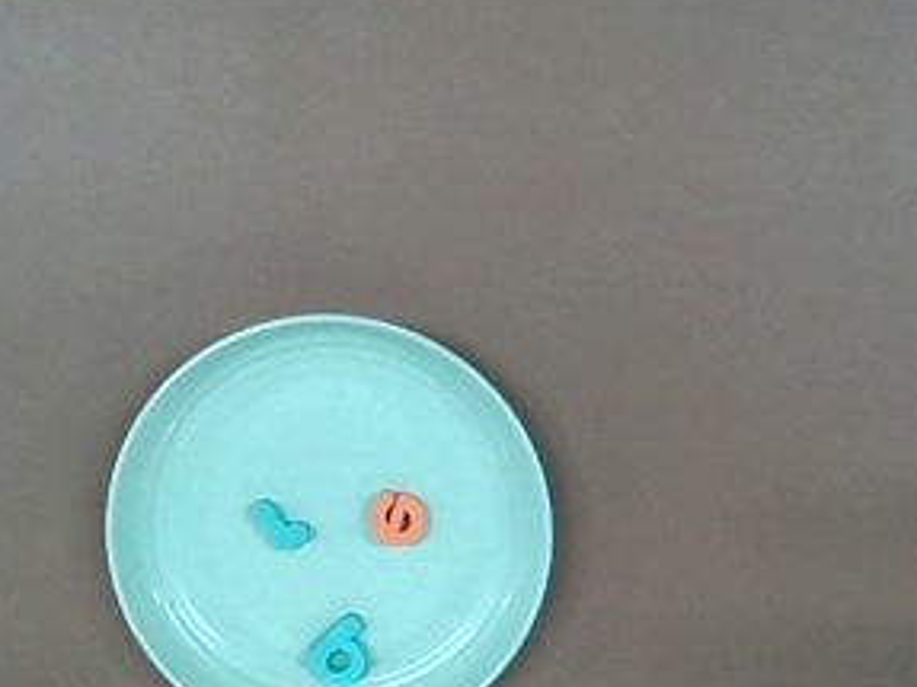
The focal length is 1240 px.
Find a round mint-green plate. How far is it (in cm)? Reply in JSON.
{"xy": [311, 413], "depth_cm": 56.2}
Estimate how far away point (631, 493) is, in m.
0.574
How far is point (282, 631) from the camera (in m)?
0.576
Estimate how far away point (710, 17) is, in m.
0.545
